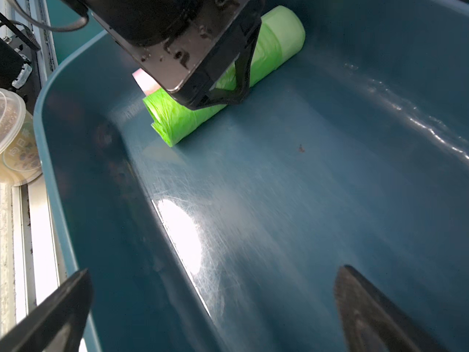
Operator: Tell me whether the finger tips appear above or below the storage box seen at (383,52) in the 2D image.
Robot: below
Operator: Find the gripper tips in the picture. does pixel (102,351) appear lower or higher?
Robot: lower
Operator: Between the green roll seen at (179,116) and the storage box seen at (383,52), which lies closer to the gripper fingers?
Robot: green roll
